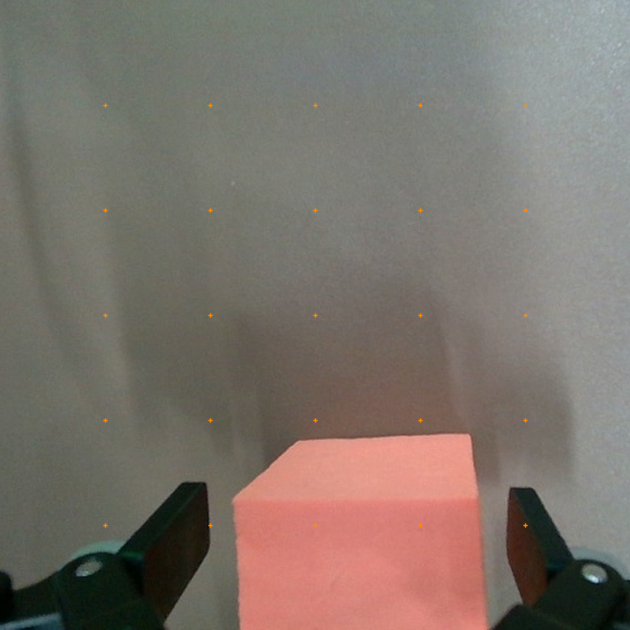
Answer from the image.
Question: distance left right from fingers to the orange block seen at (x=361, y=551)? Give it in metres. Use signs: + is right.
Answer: +0.004

